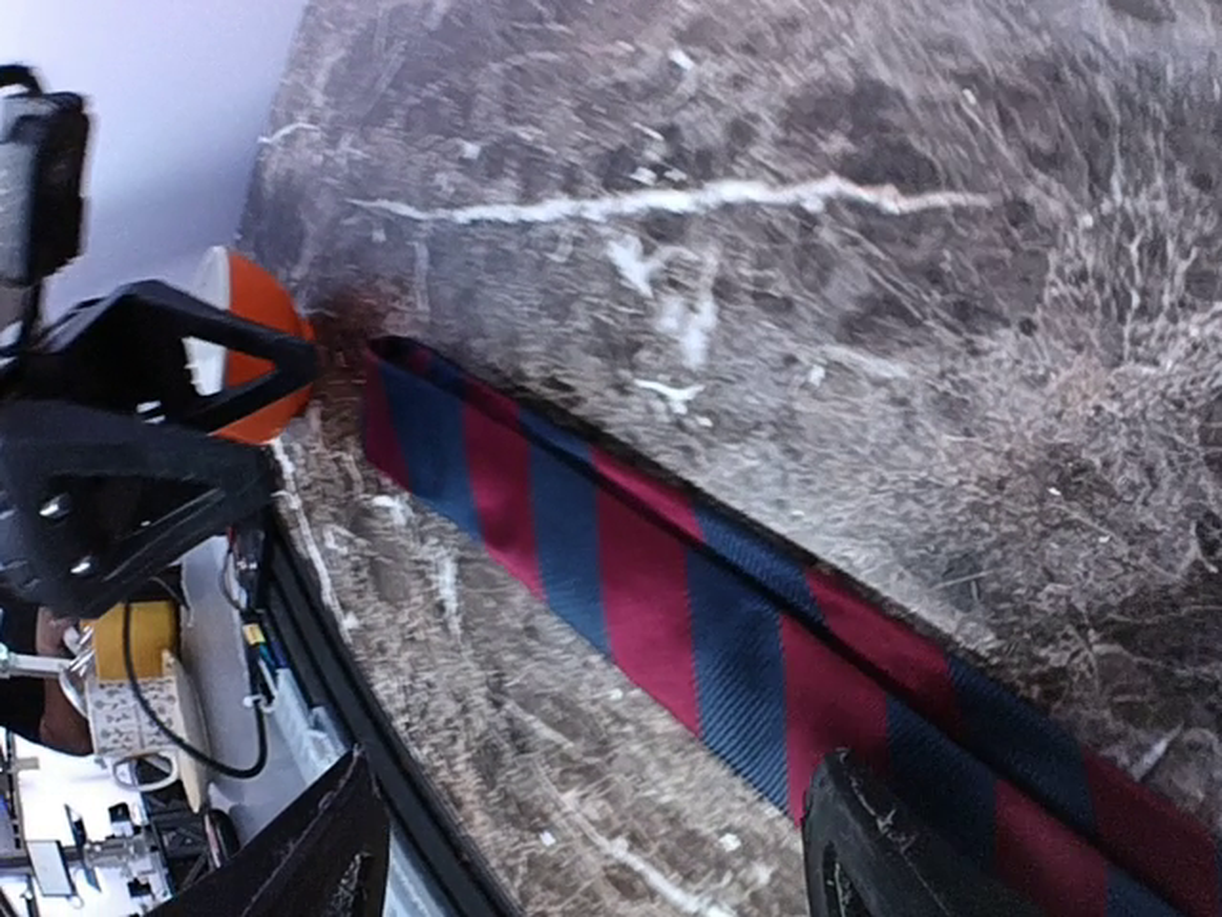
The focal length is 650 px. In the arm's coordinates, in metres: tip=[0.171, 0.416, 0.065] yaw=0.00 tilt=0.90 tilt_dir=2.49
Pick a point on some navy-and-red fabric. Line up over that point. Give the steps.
Navy-and-red fabric: pixel (749, 640)
Spot straight below the gripper: (740, 724)
Error right in the image ≈ 0.001 m
Error up in the image ≈ 0.017 m
Image right, in the arm's axes = (cos(yaw), sin(yaw)) = (cos(0.00), sin(0.00)) = (1.000, 0.000)
Image up, in the arm's axes = (-sin(yaw), cos(yaw)) = (0.000, 1.000)
Move = error right × image right + error up × image up = 0.001 × (1.000, 0.000) + 0.017 × (0.000, 1.000) = (0.001, 0.017) m
Goal = tip + move = (0.171, 0.416) + (0.001, 0.017) = (0.172, 0.433) m
Length of the move = √(0.001² + 0.017²) = 0.017 m
Lined up already (within 0.02 m)? 0.017 < 0.02, so yes
